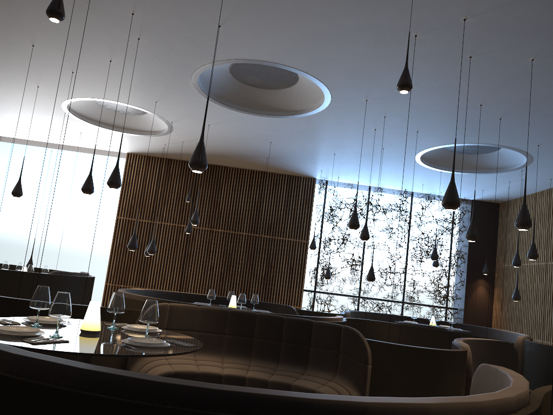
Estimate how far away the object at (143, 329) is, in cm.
402.9
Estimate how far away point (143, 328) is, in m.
4.016
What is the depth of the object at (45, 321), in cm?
379.6
